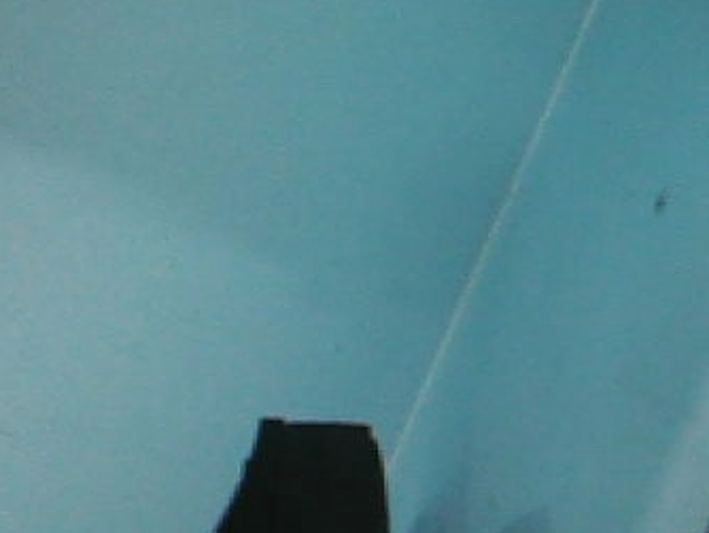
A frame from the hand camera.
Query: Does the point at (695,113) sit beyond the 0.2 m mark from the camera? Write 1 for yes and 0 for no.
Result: 0
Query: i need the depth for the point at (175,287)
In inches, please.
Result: around 8 in
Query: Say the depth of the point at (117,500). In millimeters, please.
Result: around 196 mm
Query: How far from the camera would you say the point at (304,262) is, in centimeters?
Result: around 19 cm
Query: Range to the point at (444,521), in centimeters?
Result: around 13 cm
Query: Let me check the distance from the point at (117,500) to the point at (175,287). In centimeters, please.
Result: around 4 cm
